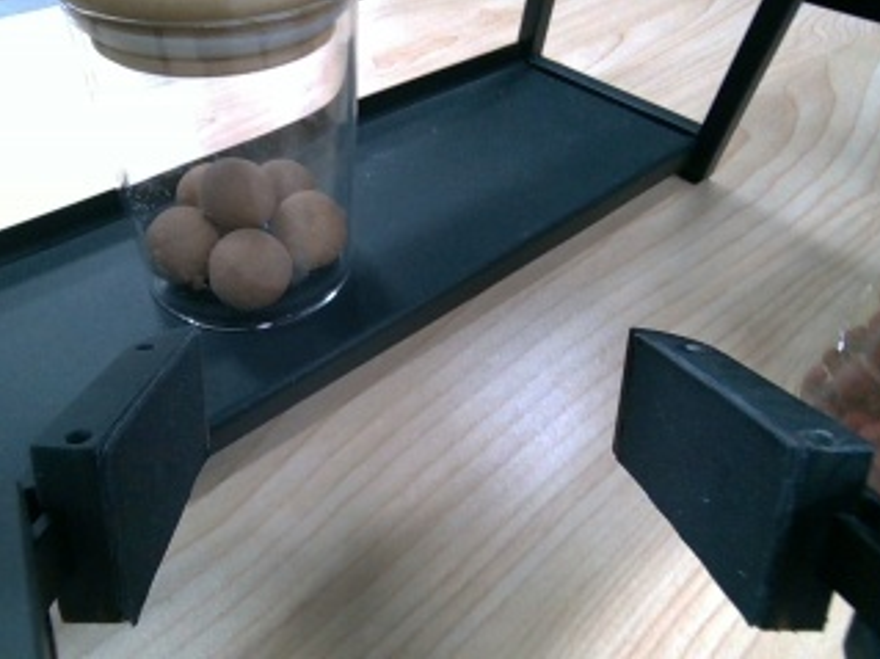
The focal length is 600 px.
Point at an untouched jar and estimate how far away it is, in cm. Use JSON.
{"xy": [219, 73], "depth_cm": 11.6}
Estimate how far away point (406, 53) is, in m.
0.335
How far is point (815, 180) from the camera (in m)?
0.255
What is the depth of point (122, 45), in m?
0.114
